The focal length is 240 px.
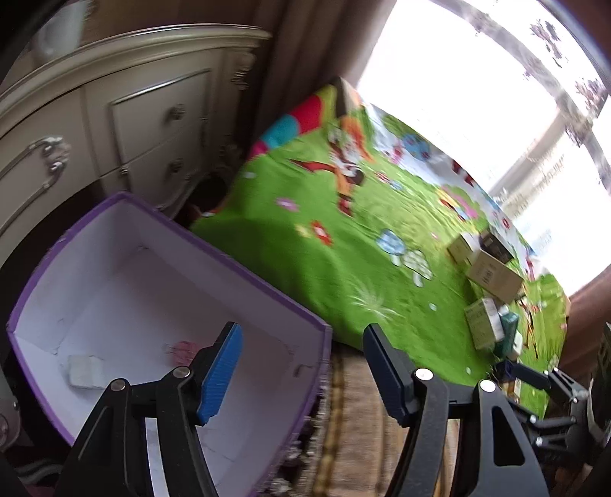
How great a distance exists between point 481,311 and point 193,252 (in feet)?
1.284

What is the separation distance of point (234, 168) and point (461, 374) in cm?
63.9

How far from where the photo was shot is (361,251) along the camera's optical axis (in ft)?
0.928

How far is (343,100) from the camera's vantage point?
357 millimetres

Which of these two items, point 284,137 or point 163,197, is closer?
point 284,137

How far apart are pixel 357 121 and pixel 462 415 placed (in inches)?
19.98

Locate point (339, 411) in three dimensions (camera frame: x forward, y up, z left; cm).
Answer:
(16.5, -12.1, -3.1)

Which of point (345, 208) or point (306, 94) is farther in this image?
point (306, 94)

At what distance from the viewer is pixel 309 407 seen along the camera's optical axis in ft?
0.566

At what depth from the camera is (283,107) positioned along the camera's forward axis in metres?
0.444

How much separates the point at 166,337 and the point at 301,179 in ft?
0.872

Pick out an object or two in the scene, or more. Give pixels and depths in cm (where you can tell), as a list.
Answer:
- white block (86, 371)
- purple box (267, 290): 22.0 cm

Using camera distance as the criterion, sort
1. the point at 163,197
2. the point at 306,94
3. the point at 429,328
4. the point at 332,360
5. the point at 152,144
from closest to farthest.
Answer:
the point at 332,360
the point at 429,328
the point at 152,144
the point at 163,197
the point at 306,94

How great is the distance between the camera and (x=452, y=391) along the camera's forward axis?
63 millimetres

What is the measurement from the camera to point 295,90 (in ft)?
1.347

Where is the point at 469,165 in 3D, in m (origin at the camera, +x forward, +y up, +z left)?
(0.568, 0.317, -0.544)

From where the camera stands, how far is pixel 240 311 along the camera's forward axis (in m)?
0.291

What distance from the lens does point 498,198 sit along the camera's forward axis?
589 millimetres
